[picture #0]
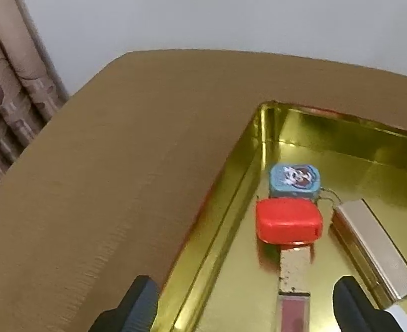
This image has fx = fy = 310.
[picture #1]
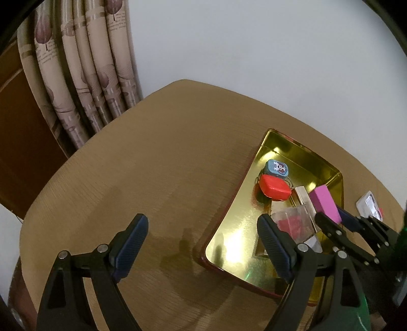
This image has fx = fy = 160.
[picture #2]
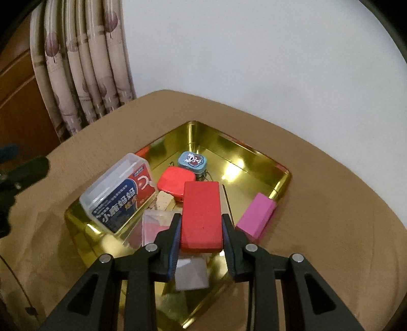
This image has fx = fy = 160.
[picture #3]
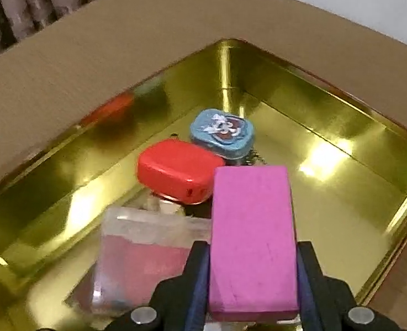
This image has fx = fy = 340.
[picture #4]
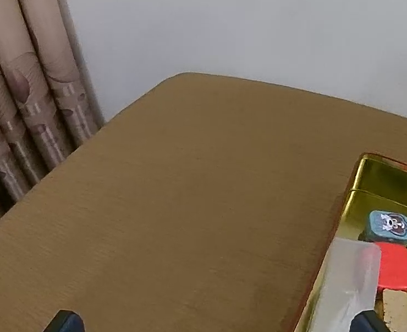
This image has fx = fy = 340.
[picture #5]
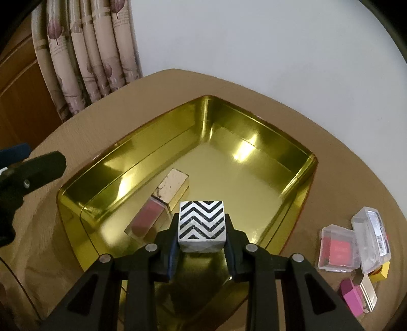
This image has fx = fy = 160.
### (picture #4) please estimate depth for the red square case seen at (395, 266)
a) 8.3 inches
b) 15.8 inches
a

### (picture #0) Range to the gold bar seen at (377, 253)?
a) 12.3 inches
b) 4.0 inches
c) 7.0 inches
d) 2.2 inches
c

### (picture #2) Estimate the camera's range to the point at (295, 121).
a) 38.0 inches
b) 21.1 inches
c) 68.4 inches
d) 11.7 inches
d

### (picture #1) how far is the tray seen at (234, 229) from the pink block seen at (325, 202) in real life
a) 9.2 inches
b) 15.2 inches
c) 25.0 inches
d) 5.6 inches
d

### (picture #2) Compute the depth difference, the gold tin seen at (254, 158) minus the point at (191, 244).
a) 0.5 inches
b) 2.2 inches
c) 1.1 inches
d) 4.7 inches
d

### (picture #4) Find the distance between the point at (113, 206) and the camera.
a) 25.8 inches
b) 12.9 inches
b

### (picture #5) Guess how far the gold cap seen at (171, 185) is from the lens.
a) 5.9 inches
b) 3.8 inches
a

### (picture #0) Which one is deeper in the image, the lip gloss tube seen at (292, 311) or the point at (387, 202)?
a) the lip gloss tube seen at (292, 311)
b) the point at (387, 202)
b

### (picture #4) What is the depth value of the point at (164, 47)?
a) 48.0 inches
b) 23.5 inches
b

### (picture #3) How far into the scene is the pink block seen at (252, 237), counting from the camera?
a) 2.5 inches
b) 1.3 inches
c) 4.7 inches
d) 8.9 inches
c

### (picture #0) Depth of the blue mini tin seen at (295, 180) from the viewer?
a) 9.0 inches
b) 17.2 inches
a

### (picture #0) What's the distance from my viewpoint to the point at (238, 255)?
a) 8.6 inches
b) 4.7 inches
a

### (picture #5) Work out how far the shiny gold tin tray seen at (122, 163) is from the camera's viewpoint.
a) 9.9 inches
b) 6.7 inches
b

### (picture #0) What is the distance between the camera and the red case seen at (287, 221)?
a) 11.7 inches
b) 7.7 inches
b

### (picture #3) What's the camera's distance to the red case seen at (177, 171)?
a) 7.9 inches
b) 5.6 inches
a

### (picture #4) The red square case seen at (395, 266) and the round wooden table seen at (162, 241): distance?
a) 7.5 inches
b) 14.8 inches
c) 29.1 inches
a

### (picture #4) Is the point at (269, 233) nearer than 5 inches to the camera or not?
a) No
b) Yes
a

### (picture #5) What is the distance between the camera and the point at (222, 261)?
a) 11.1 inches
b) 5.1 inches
b

